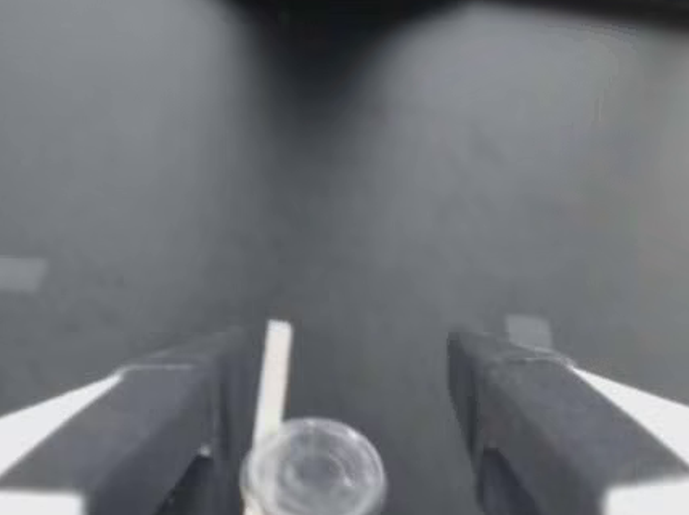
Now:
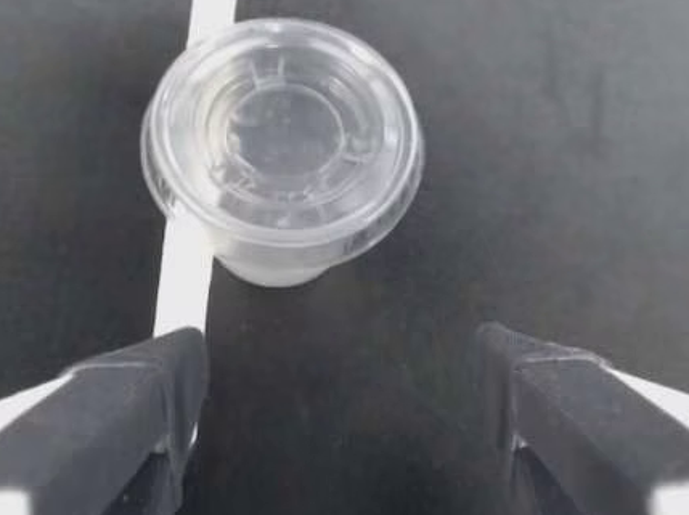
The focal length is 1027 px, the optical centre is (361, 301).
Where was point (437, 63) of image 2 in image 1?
[394, 446]
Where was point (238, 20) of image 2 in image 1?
[283, 422]
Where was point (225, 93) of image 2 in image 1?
[286, 457]
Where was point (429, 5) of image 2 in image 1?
[389, 414]
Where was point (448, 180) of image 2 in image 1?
[401, 509]
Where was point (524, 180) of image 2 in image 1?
[444, 509]
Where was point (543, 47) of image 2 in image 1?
[454, 437]
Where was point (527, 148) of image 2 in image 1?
[445, 492]
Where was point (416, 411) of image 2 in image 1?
out of view
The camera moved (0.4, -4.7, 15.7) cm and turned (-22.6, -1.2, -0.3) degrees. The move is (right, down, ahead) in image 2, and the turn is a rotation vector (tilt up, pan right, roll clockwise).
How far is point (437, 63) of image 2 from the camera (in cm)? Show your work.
In image 1: (394, 446)
Lens distortion: small
With the camera's turn undone = (394, 446) rotated by (22.6, 1.2, 0.3) degrees = (417, 34)
Disparity in y = 34 - 63 = -29 px
Pixels from centre = 34 - 301 = -267 px
Depth = (focal length * move down - pixels from centre * move ahead) / disparity = (1027 * (-4.7) - (-267) * 15.7) / (-29) = (-4826.9 - (-4191.9)) / (-29) = -635 / (-29) = 21.9 cm
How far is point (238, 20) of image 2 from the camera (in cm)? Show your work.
In image 1: (283, 422)
Lens distortion: small
With the camera's turn undone = (283, 422) rotated by (22.6, 1.2, 0.3) degrees = (303, 9)
Disparity in x = 303 - 238 = 65 px
Pixels from centre = 303 - 361 = -58 px
Depth = (focal length * move right - pixels from centre * move ahead) / disparity = (1027 * 0.4 - (-58) * 15.7) / 65 = (410.8 - (-910.6)) / 65 = 1321.4 / 65 = 20.3 cm
